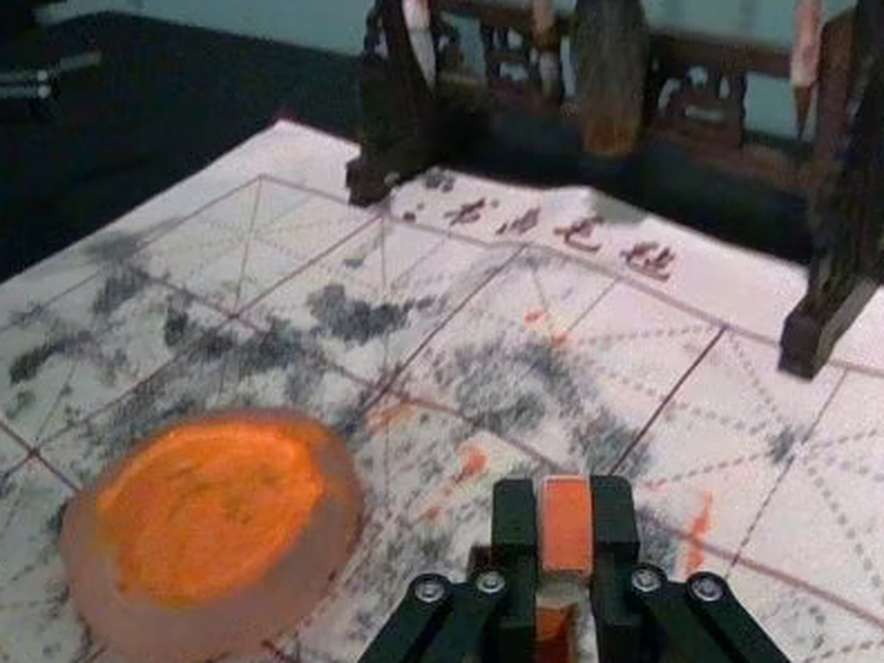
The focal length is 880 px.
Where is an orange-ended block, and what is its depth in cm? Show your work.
Pixel: (565, 541)
Edges: (567, 476), (567, 572)
Span in the image = 572 - 476 = 96 px
Real span ~ 1.7 cm
Depth = focal length * real span / span in the image = 880 * 1.7 / 96 = 15.6 cm
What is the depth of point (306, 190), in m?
0.499
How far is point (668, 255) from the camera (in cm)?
39.4
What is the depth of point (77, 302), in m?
0.434
